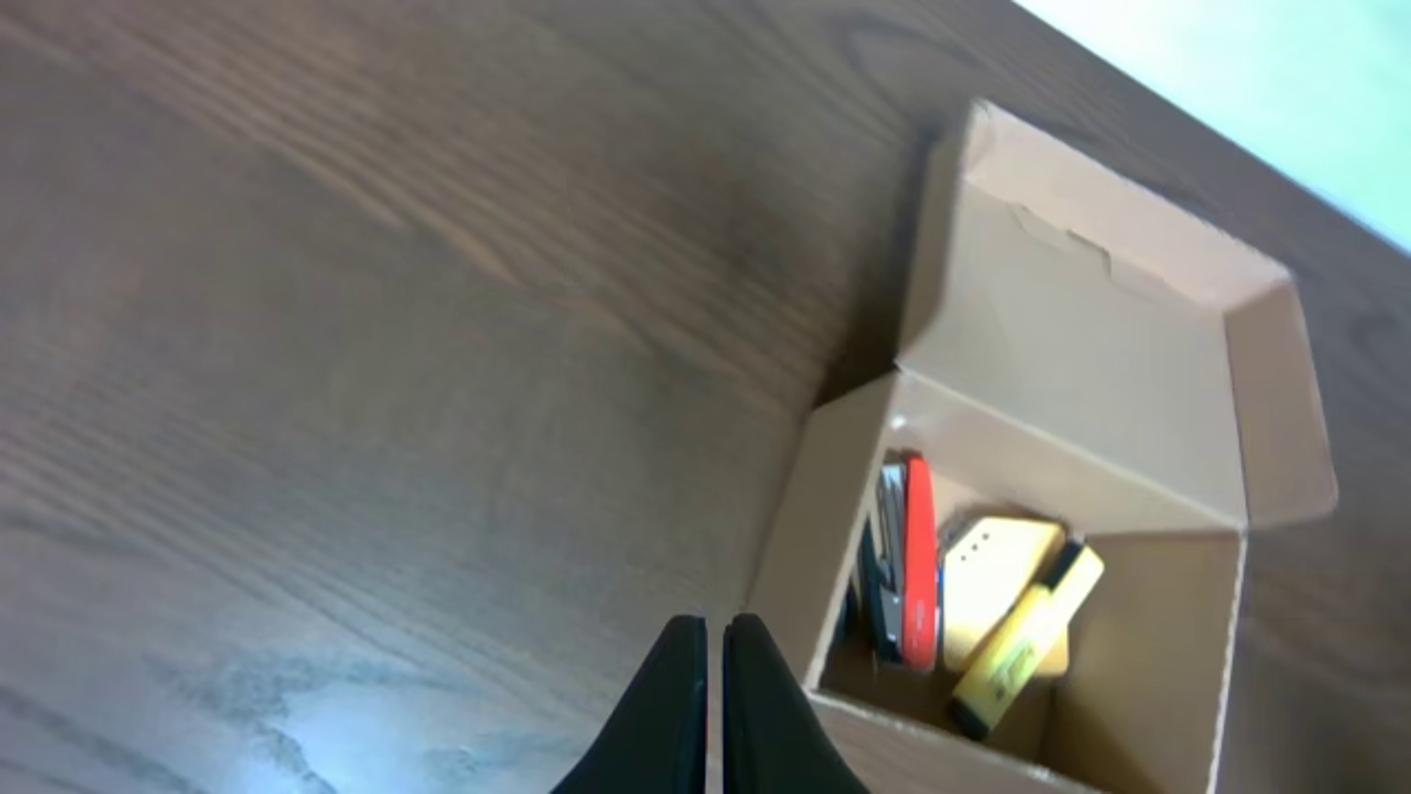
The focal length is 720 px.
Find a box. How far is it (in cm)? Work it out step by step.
Position in the image: (1099, 389)
Edges: (864, 386), (1244, 551)
Size in pixels = √((1244 − 864)² + (551 − 386)²) = 414 px
True size ≈ 19.6 cm
Distance from the camera = focal length × true size ÷ size in pixels = 720 × 19.6 ÷ 414 = 34.1 cm
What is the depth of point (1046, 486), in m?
0.365
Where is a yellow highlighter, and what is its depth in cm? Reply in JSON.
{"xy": [1030, 629], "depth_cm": 36.4}
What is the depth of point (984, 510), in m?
0.404
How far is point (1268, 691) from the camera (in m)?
0.436
